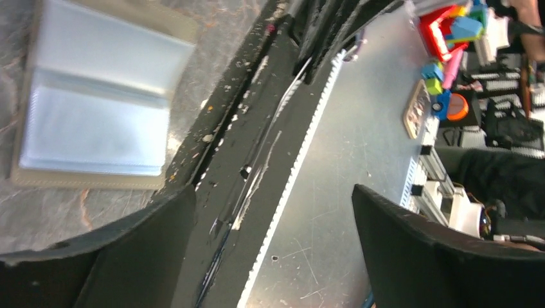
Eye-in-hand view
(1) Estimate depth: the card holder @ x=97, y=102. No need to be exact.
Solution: 8 in
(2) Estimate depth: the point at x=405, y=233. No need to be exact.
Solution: 3 in
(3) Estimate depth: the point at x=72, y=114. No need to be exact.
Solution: 8 in
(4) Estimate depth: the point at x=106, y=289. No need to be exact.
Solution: 3 in
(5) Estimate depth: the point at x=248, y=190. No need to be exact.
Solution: 13 in
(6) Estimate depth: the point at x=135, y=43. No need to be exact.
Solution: 8 in
